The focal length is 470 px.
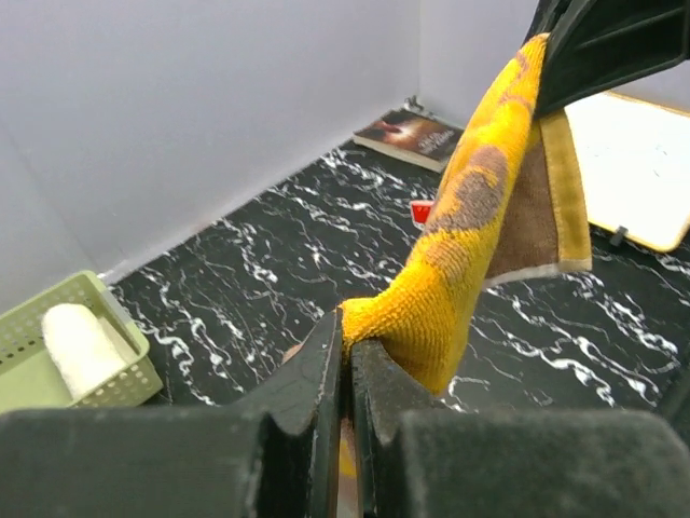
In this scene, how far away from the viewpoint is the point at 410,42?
1.016m

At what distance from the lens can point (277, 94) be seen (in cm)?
84.6

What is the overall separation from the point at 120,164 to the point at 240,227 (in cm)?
21.6

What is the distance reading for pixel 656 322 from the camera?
0.609m

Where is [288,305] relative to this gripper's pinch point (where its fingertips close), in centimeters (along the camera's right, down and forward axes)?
(-8.4, 4.9, 54.3)

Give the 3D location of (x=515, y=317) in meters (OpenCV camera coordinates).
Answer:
(0.236, 0.081, 0.637)

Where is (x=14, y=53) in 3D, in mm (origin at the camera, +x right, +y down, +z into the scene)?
(-399, -248, 566)

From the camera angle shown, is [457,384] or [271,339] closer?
[457,384]

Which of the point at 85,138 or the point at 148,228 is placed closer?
the point at 85,138

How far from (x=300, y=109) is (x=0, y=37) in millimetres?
470

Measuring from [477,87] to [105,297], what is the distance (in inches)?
31.65

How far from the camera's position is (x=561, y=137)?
0.220 m

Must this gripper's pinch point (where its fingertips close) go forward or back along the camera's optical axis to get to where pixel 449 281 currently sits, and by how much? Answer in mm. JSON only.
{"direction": "back", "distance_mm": 22}

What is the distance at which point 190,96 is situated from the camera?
0.737 m

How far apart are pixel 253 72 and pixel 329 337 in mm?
768

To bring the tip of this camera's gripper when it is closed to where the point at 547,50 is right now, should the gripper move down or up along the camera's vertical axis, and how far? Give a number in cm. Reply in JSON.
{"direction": "up", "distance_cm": 11.4}

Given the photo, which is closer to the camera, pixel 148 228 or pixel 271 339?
pixel 271 339

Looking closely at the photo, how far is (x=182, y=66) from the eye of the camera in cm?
70.8

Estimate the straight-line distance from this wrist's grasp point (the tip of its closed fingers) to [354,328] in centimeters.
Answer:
2.8

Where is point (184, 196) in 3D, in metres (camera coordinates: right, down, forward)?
(-0.276, -0.107, 0.812)

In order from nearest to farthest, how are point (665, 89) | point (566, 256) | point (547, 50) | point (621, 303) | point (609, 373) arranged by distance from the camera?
point (547, 50) < point (566, 256) < point (609, 373) < point (621, 303) < point (665, 89)

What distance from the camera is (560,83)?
0.211m

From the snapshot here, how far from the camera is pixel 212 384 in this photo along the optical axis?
0.610 metres

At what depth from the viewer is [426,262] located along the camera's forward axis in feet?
0.423

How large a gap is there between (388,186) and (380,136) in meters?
0.157

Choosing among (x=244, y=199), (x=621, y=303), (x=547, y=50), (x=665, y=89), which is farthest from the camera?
(x=244, y=199)

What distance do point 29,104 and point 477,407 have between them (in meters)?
0.678
